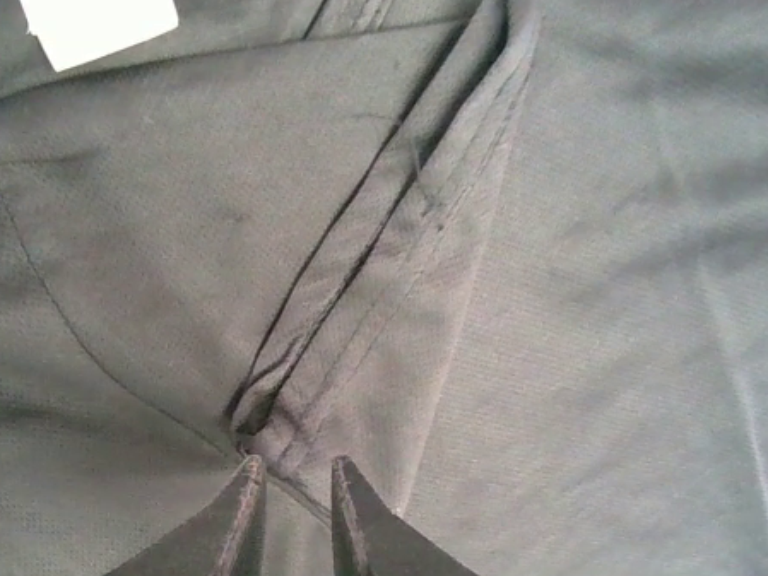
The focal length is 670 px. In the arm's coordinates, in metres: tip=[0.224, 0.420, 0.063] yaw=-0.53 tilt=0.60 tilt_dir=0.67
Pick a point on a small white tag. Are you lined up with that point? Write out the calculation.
Small white tag: pixel (88, 12)
Spot straight below the gripper: (260, 402)
Gap right in the picture ≈ -0.038 m
Gap up in the picture ≈ 0.096 m
Picture right, in the arm's axes = (cos(yaw), sin(yaw)) = (cos(-0.53), sin(-0.53)) = (0.863, -0.506)
Picture up, in the arm's axes = (-sin(yaw), cos(yaw)) = (0.506, 0.863)
Move = gap right × picture right + gap up × picture up = -0.038 × (0.863, -0.506) + 0.096 × (0.506, 0.863) = (0.016, 0.102) m
New position = tip + move = (0.224, 0.420) + (0.016, 0.102) = (0.240, 0.522) m
Length of the move = √(0.016² + 0.102²) = 0.103 m
Lined up (within 0.02 m)? 0.103 ≥ 0.02, so no
